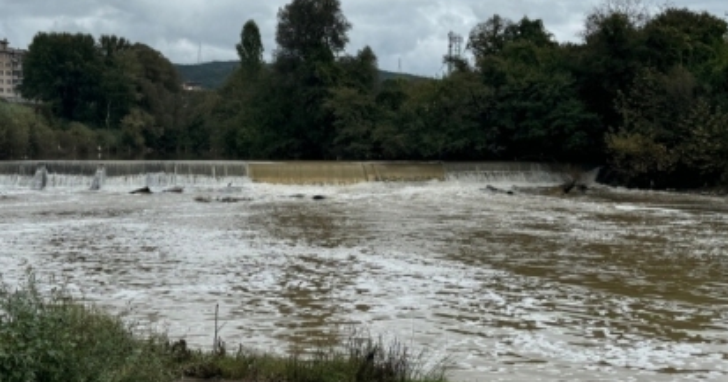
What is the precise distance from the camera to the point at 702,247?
71.8 feet

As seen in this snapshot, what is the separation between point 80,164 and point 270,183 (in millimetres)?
7827

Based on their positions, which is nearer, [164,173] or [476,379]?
[476,379]

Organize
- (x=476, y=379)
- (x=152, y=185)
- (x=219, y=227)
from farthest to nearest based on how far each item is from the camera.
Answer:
(x=152, y=185) > (x=219, y=227) > (x=476, y=379)

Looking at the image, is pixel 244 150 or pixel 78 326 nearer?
pixel 78 326

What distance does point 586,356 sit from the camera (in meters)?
11.0

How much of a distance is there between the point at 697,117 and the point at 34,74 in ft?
176

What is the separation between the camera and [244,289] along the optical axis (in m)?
15.4

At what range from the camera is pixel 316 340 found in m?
11.6

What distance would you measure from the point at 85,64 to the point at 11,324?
71.9 m

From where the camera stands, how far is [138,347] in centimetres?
820

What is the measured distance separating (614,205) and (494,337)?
23505mm

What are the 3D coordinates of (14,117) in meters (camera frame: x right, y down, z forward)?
(-20.46, -4.35, 54.26)

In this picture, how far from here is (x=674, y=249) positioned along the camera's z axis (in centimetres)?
2155

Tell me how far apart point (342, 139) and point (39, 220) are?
29118 mm

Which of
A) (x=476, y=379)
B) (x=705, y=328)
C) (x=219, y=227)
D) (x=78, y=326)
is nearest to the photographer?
(x=78, y=326)

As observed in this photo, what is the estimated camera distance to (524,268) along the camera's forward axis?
18504mm

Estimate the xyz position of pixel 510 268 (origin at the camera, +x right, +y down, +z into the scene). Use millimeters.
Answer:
(2863, 1522, 18462)

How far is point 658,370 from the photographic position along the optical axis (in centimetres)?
1037

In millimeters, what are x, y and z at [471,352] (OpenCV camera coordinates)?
(1274, 1925, 11145)

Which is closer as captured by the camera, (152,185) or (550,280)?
(550,280)

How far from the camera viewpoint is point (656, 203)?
35351 mm

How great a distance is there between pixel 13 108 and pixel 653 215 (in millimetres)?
41844
